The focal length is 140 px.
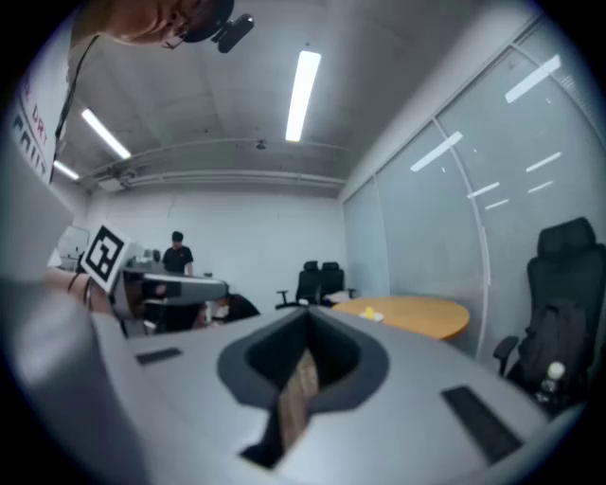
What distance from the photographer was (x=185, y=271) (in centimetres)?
199.6

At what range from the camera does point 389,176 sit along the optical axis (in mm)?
1587

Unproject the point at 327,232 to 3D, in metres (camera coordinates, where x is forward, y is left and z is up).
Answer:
(3.017, -0.442, 0.155)

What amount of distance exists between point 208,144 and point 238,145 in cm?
67.5

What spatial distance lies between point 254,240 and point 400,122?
2.988 metres

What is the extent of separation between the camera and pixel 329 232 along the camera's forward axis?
3.024 m

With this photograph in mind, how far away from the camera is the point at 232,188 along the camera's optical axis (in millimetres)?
2820

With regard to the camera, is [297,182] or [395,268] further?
[297,182]

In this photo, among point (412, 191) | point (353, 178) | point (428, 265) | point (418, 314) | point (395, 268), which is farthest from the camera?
point (353, 178)

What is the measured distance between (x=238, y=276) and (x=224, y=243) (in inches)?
27.16

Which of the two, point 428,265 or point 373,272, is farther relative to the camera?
point 373,272

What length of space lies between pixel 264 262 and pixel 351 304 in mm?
1949

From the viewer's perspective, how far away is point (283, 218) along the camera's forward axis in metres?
2.915

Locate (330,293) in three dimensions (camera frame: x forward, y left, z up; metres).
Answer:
(2.569, -0.460, -1.007)

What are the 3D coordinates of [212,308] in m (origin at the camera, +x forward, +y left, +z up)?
(2.222, 1.745, -1.276)

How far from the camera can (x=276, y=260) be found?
273.4cm

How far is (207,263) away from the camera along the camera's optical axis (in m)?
2.456

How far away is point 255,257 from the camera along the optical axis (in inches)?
105.28

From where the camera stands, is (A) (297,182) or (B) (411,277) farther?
(A) (297,182)

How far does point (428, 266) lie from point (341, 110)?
2.686 meters

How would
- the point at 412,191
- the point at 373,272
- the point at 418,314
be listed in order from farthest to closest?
1. the point at 373,272
2. the point at 412,191
3. the point at 418,314

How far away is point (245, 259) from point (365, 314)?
7.769 feet

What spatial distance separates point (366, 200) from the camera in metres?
2.113
